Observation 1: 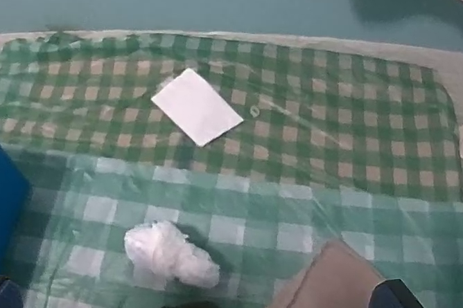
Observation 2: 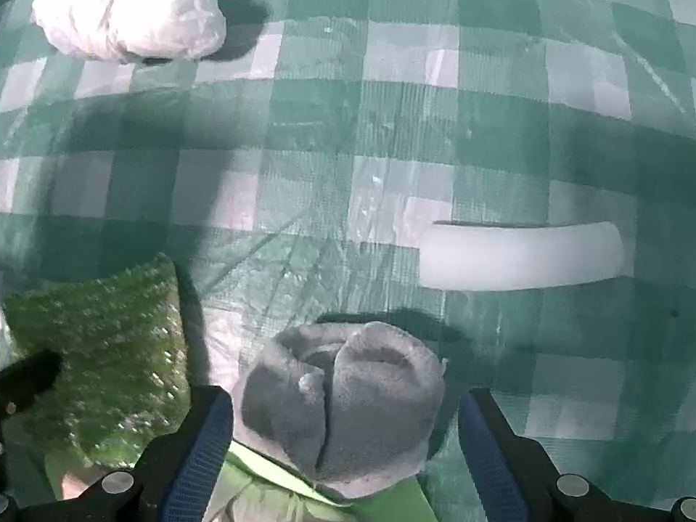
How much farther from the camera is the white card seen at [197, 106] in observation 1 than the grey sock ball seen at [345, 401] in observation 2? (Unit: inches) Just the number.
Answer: 31.9
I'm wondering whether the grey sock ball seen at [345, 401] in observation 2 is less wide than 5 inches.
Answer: yes
